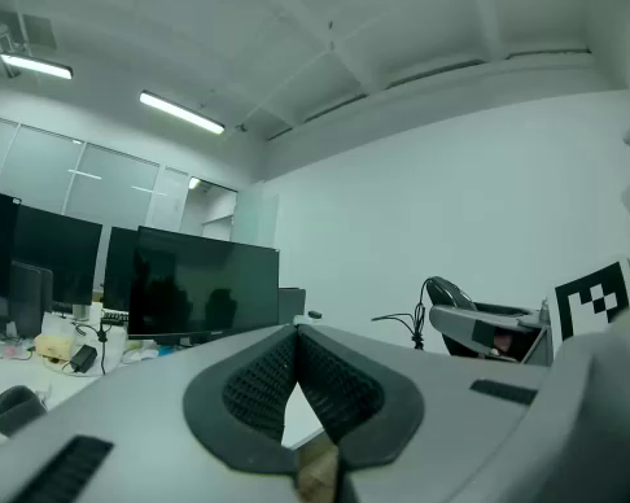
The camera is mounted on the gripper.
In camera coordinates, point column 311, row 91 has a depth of 2.67 metres.
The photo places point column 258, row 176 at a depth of 4.05 metres.
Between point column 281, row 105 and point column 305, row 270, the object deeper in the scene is point column 281, row 105.
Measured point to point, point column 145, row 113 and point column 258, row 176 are 2.58 metres apart.
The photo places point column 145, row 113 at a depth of 2.14 metres.
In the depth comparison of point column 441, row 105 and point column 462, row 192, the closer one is point column 462, row 192.
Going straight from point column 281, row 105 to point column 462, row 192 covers 3.24 metres.
